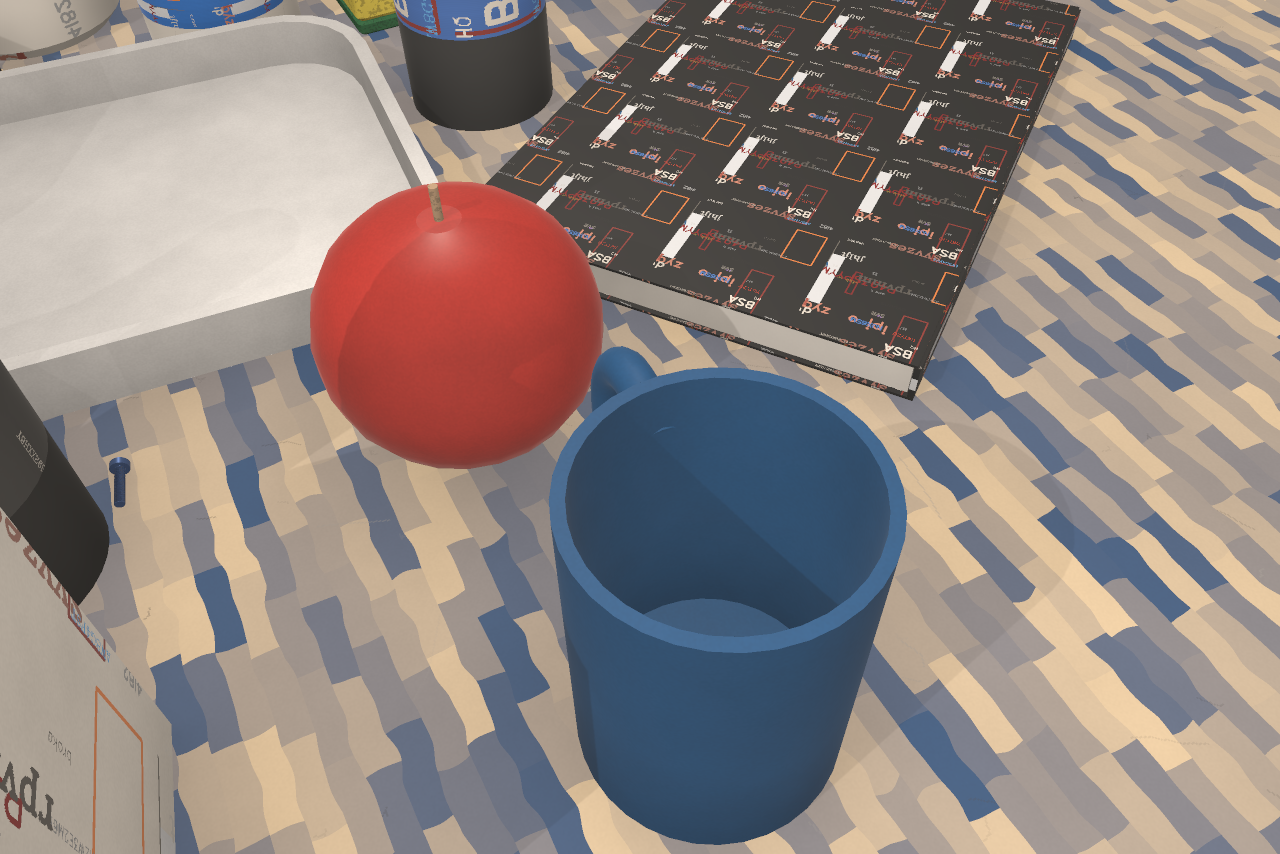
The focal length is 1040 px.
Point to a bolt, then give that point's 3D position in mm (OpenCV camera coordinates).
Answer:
(119, 473), at (-153, 14, 307)

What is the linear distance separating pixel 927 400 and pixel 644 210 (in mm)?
120

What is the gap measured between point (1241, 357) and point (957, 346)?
3.58 inches

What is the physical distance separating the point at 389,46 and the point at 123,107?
0.116 metres

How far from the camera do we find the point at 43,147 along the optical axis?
42.1cm

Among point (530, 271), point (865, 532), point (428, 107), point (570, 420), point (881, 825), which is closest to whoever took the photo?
point (865, 532)

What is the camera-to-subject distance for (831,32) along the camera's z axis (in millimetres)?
450

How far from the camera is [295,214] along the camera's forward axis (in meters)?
0.389

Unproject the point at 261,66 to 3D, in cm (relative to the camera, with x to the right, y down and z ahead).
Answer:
(-16.7, -15.9, 45.8)

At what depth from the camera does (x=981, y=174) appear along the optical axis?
1.249 feet

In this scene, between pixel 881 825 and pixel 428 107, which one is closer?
pixel 881 825

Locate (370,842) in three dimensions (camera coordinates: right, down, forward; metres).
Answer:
(-0.062, 0.095, 0.239)

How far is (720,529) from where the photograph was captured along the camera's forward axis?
25.2cm

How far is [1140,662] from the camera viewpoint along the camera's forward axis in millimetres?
267

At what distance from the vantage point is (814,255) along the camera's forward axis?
352 mm

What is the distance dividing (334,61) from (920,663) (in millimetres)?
356

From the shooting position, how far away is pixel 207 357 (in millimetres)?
335

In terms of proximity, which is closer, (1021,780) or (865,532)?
(865,532)
